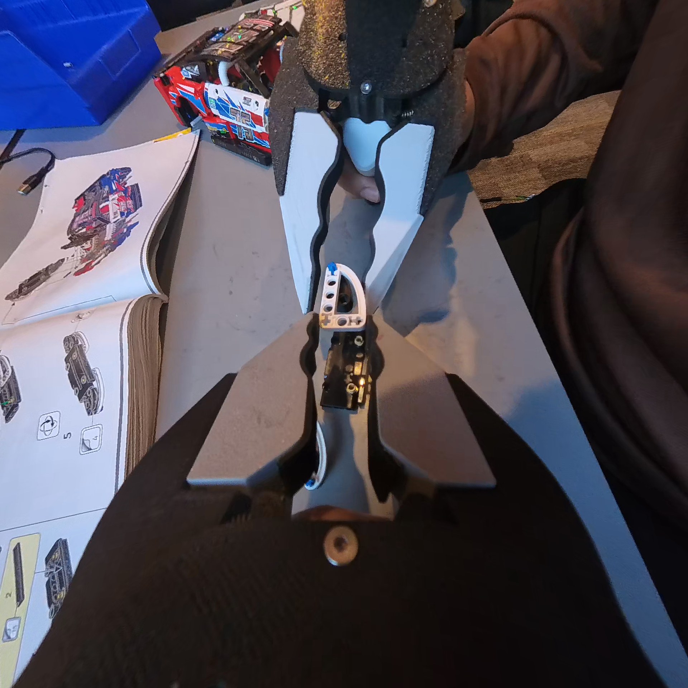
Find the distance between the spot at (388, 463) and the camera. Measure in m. 0.070 metres
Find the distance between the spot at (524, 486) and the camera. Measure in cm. 6.3 centimetres
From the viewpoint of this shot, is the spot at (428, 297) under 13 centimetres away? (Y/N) N
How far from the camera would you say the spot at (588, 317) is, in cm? 20.9 centimetres
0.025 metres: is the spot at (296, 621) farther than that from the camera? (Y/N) Y
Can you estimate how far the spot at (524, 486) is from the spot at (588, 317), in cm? 20.8 centimetres
